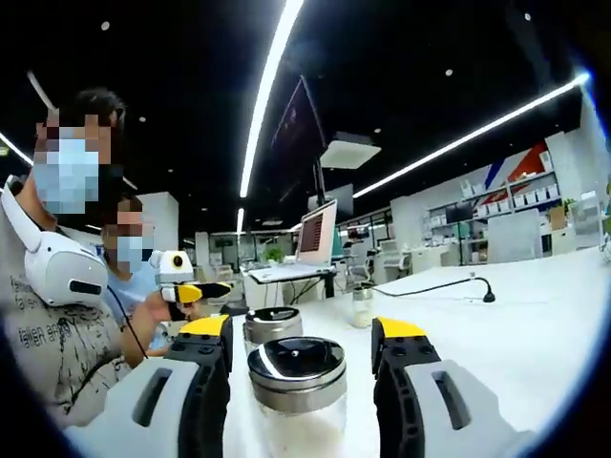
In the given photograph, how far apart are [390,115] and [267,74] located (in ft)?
6.96

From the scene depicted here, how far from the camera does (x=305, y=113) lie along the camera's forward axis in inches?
26.13

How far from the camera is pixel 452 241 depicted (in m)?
3.28

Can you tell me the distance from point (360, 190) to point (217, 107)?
385.1 cm

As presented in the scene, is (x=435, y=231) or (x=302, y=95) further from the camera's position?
(x=435, y=231)

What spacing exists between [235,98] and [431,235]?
17.015 ft

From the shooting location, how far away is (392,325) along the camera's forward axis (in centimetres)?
8.9

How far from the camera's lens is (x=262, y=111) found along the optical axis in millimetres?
2062

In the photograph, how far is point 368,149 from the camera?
311.2cm

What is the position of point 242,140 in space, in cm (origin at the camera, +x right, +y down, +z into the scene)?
(-104.7, -150.9, 313.8)

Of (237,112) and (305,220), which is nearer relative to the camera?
(305,220)

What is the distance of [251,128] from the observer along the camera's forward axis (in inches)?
94.23

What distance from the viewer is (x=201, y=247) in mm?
5066

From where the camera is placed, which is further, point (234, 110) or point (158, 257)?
point (234, 110)

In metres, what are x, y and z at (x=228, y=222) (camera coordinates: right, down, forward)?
(-2.090, -0.152, 5.430)

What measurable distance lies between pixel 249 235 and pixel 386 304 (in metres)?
5.14

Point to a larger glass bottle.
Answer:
[298,386]

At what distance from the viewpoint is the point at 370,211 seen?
5.27m
